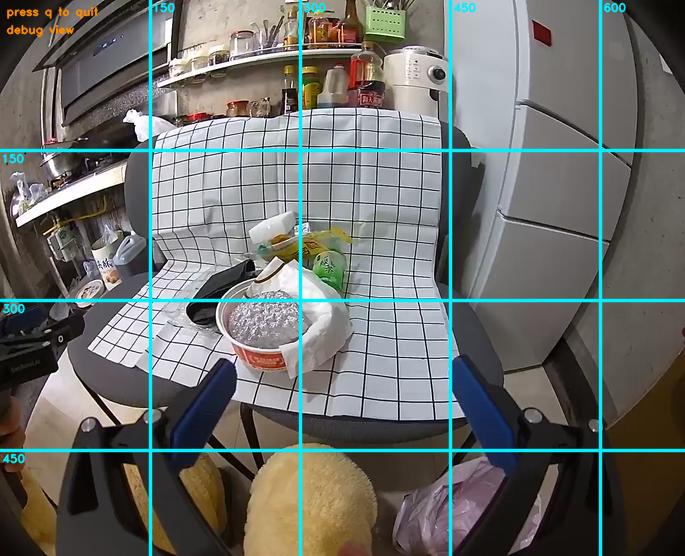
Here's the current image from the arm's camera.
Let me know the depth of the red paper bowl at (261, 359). That's 30.5 centimetres.
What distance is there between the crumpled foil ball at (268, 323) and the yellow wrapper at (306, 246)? Somewhere around 20.3 centimetres.
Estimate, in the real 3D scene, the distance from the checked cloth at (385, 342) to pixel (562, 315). Around 75.2 centimetres.
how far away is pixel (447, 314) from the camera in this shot The camera is 45.9 centimetres from pixel (447, 314).
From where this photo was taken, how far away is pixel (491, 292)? Maybe 60.8 centimetres.
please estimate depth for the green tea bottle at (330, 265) 46.9 centimetres, roughly.
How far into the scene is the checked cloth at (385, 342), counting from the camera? 40.5 centimetres, roughly.
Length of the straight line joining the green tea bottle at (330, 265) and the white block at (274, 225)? Roughly 12.4 centimetres in a straight line.
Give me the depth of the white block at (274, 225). 45.0 centimetres, roughly.
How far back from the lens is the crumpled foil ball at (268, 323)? Roughly 32.7 centimetres from the viewpoint.
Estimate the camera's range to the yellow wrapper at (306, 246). Maybe 48.6 centimetres.
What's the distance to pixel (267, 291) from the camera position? The depth is 38.6 centimetres.
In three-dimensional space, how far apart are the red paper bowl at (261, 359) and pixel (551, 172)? It comes to 67.2 centimetres.
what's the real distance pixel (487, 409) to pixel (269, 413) It comes to 29.9 centimetres.
